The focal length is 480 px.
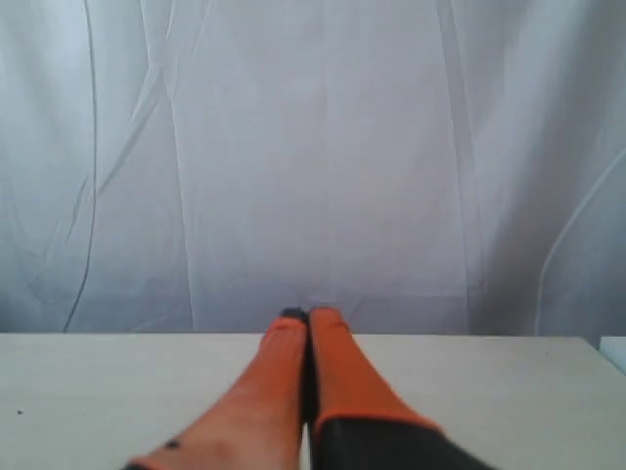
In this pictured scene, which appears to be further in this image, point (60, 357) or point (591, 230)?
point (591, 230)

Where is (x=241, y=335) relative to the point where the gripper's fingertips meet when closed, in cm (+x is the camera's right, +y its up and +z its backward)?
(-10.7, -15.0, -61.4)

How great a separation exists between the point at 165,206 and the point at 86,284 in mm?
215

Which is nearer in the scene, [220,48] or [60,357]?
[60,357]

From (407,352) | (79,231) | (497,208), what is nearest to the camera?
(407,352)

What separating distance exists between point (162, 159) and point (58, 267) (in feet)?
0.94

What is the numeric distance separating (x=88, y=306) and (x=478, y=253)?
0.70 m

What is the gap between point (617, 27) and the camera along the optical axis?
0.72 m

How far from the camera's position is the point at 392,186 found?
2.626 feet

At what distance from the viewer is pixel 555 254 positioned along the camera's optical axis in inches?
32.00

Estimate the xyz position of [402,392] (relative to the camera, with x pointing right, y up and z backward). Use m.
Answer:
(0.108, -0.210, -0.577)

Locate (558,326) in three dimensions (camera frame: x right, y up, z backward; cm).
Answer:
(42.4, -19.1, -83.8)

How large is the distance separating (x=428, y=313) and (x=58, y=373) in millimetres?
577

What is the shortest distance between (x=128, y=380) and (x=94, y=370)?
0.201 feet

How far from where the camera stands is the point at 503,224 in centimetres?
80.6

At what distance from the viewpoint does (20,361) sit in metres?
0.67

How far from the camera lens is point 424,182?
2.613 feet

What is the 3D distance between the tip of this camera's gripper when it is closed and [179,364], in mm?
584

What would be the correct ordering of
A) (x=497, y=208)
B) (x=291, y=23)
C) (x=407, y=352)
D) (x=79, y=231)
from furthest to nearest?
(x=79, y=231), (x=497, y=208), (x=291, y=23), (x=407, y=352)

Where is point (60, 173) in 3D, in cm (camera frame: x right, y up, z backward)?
(-43.1, 7.2, -83.3)

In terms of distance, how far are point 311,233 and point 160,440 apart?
41.3 centimetres

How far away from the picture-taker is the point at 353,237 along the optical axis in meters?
0.82

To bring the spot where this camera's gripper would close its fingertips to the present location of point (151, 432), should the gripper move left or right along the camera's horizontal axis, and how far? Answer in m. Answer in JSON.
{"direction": "left", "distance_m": 0.168}

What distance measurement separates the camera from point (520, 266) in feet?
2.69

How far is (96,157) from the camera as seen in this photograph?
0.82 metres

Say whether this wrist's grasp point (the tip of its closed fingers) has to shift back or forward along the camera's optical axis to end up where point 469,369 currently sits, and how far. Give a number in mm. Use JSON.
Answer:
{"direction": "forward", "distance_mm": 506}

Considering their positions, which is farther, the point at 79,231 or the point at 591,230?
the point at 79,231
